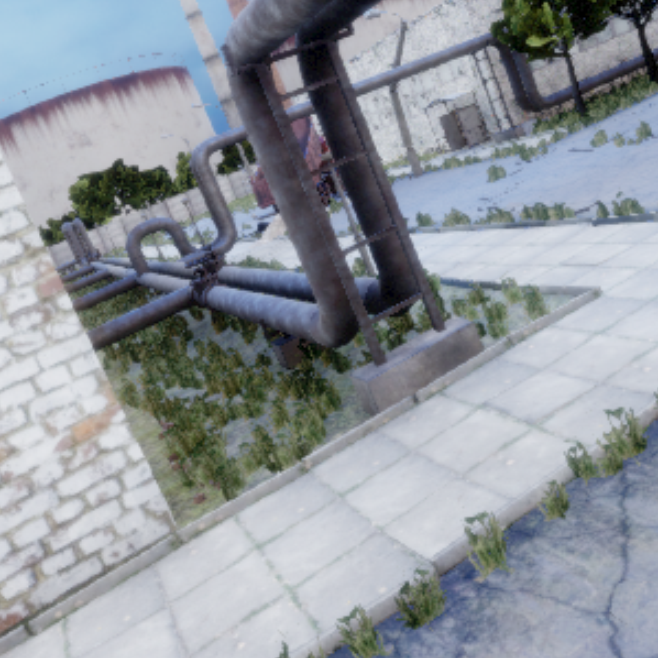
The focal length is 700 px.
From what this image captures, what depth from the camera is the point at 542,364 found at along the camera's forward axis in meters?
8.98

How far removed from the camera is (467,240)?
56.3ft

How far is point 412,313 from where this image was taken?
43.6ft

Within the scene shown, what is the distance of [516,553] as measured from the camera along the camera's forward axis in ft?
19.4

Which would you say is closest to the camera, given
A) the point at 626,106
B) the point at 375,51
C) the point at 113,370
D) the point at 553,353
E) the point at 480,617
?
the point at 480,617

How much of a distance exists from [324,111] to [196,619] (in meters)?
6.19

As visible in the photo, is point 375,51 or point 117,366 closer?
point 117,366

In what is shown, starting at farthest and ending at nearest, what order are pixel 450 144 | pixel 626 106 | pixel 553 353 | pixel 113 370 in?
pixel 450 144 > pixel 626 106 > pixel 113 370 > pixel 553 353

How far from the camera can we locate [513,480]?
688 centimetres

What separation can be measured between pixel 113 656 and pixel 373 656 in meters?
2.70

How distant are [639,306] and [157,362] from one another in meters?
11.0

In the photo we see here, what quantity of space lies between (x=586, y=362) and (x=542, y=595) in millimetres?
3838

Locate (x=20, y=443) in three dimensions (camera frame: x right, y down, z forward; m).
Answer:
(-3.39, 1.20, 8.10)

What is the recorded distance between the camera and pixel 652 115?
79.9 ft

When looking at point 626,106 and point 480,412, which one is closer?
point 480,412

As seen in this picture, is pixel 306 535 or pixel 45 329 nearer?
pixel 306 535

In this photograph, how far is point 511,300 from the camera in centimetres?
1146

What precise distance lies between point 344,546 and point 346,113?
5446 millimetres

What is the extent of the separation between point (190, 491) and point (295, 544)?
275cm

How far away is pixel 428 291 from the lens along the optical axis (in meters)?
9.62

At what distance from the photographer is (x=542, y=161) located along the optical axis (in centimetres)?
2426

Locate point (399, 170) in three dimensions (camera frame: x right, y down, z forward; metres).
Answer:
(4.49, -10.13, 43.18)

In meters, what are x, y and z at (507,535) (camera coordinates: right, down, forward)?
(1.52, 1.70, 6.17)
